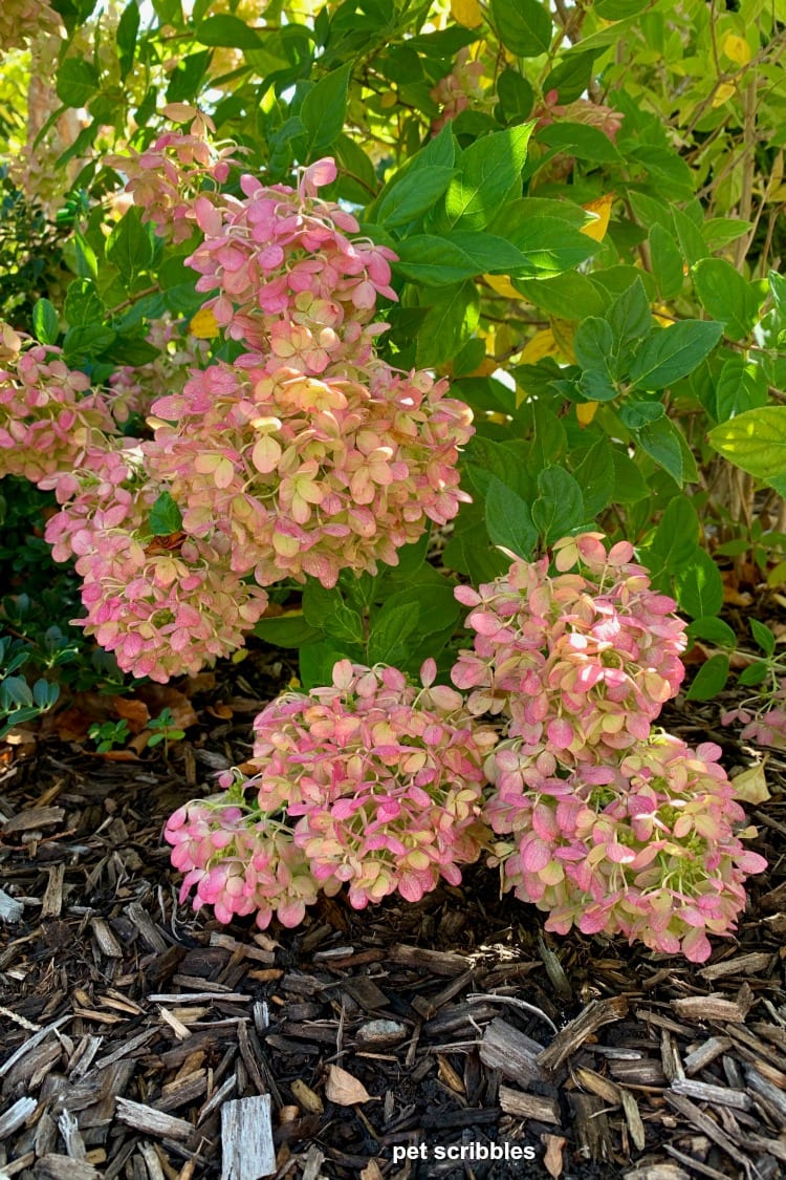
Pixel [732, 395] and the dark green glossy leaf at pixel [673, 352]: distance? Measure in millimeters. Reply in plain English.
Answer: Somewhere around 64 mm.
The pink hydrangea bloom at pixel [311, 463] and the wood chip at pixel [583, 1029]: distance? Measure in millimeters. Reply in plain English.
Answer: Somewhere around 383 mm.
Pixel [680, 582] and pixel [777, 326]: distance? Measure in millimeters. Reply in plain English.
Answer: Somewhere around 222 mm.
